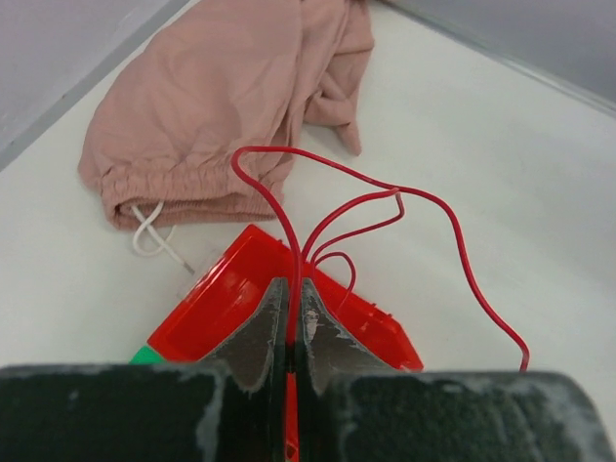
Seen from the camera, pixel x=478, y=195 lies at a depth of 45 cm.
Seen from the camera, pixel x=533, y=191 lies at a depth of 46 cm.
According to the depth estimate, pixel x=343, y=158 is 46 cm from the camera.
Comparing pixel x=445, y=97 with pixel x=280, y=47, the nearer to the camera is pixel x=280, y=47.
